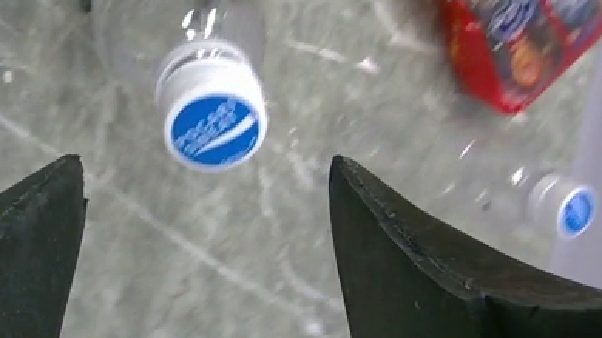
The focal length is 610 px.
Suppose the bottle at pixel (181, 25) gets nudged to the right in the picture; would it end up more centred?
Answer:
yes
If the camera had to dodge the bottle at pixel (181, 25), which way should it dodge, left or right?
Answer:
right
If a scanner read this picture from top to bottom, which of the bottle at pixel (181, 25) or the blue cap at pixel (215, 116) would get scanned first?
Answer:
the bottle
